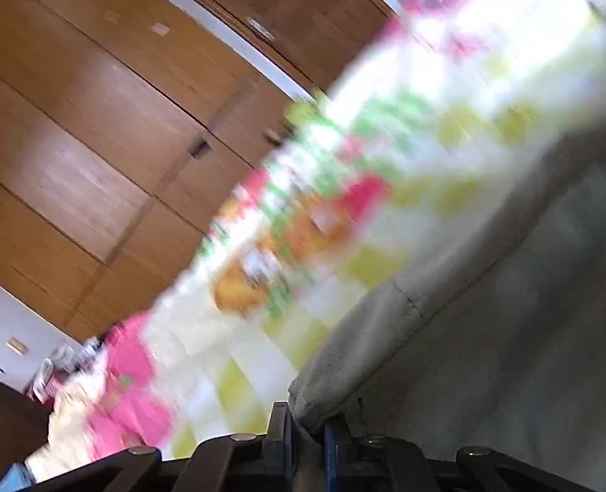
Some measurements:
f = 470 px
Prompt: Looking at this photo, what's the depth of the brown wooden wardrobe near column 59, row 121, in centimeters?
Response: roughly 206.6 cm

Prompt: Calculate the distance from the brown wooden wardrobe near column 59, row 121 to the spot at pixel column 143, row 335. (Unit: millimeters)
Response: roughly 1566 mm

